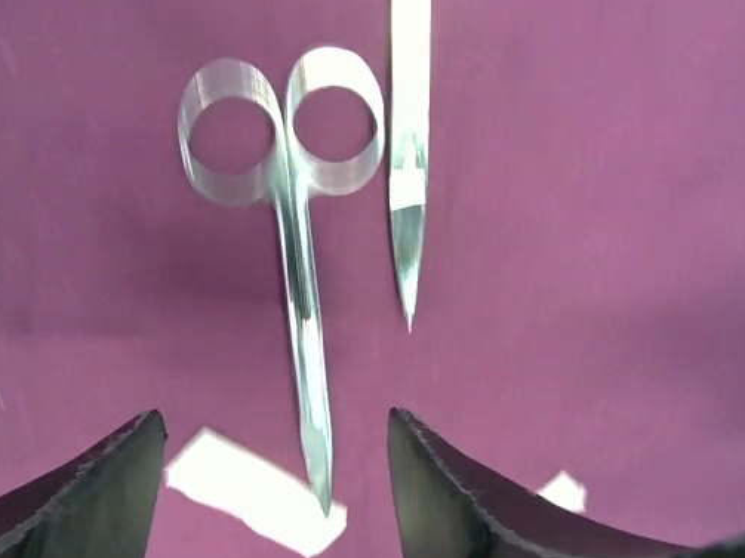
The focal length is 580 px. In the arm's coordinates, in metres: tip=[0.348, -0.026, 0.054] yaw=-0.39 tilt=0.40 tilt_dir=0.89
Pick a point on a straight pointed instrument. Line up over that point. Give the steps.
Straight pointed instrument: at (409, 110)
Where the gripper would land: (266, 343)
Error right in the picture ≈ 0.041 m
Error up in the picture ≈ 0.070 m
Picture right, in the arm's axes = (cos(yaw), sin(yaw)) = (cos(-0.39), sin(-0.39)) = (0.925, -0.380)
Picture up, in the arm's axes = (-sin(yaw), cos(yaw)) = (0.380, 0.925)
Move = error right * picture right + error up * picture up = 0.041 * (0.925, -0.380) + 0.070 * (0.380, 0.925) = (0.065, 0.049) m
Goal = tip + move = (0.348, -0.026) + (0.065, 0.049) = (0.413, 0.023) m
Length of the move = sqrt(0.065^2 + 0.049^2) = 0.081 m
Lined up before moving (within 0.02 m)? 0.081 >= 0.02, so no
